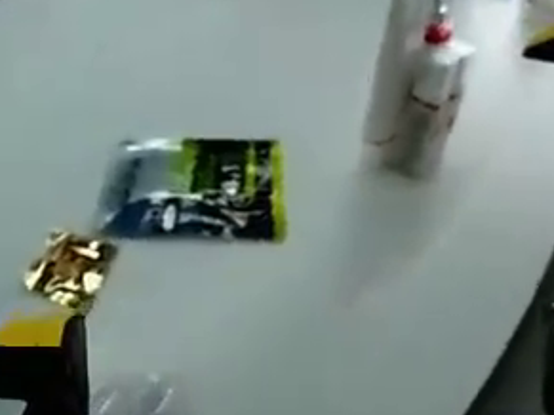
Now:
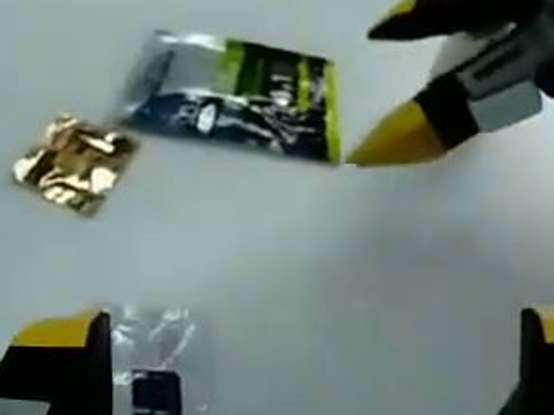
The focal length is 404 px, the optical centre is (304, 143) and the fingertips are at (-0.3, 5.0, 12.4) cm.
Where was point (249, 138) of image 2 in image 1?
[204, 229]
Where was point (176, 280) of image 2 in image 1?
[155, 354]
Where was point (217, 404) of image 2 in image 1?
out of view
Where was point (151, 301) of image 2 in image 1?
[138, 372]
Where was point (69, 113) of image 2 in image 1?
[60, 228]
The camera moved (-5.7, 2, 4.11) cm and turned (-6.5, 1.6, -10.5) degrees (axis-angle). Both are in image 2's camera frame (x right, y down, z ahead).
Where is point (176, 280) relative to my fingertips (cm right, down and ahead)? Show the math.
Same point in image 1: (155, 354)
Lens distortion: too large to triangulate
Estimated depth ≈ 18.7 cm
Right of the camera ≈ -6.4 cm
Down from the camera ≈ 6.9 cm
Offset = (right, down, depth) - fingertips = (-6.4, 6.9, 18.7) - (-0.3, 5.0, 12.4) = (-6.1, 1.9, 6.3) cm
Would the fingertips close on that exact spot? no
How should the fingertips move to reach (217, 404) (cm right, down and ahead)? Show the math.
Same point in image 1: out of view, so can't triangulate
Estimated depth ≈ 15.0 cm
Right of the camera ≈ -3.9 cm
Down from the camera ≈ 11.6 cm
Offset = (right, down, depth) - fingertips = (-3.9, 11.6, 15.0) - (-0.3, 5.0, 12.4) = (-3.6, 6.6, 2.6) cm
Would the fingertips close on that exact spot? no
